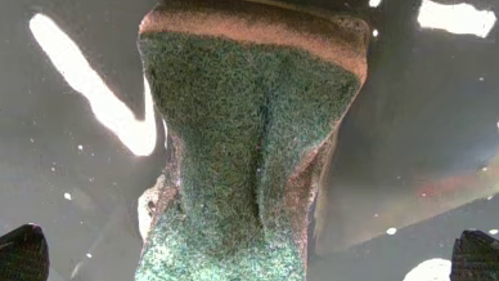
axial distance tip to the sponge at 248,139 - 0.011 metres
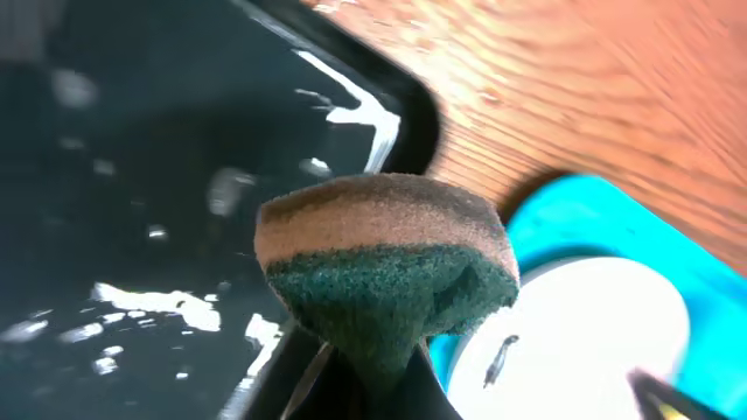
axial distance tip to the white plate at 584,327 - 0.136 metres
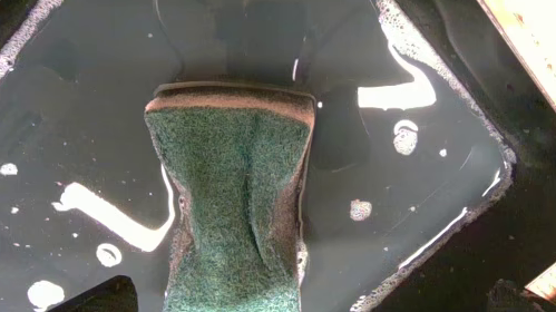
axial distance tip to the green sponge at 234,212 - 0.029 metres
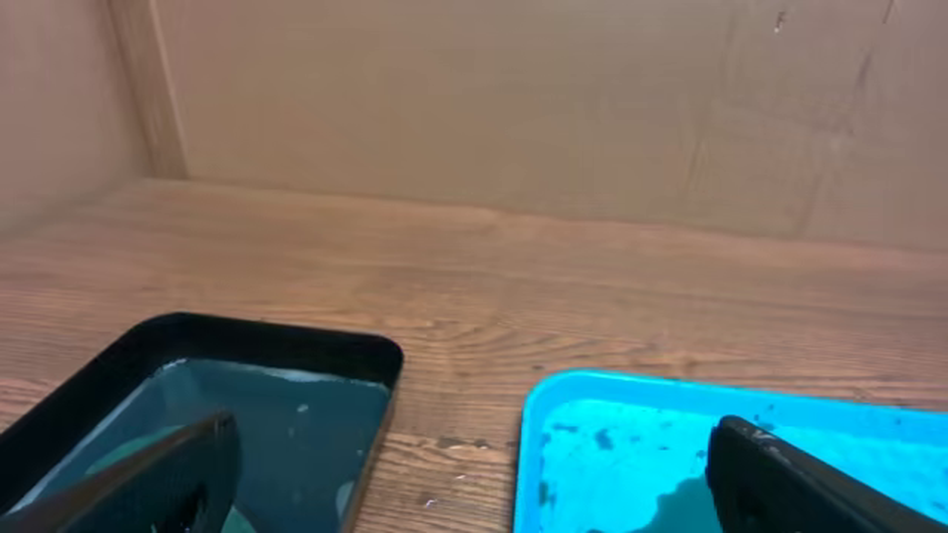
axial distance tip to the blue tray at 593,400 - 0.185 metres
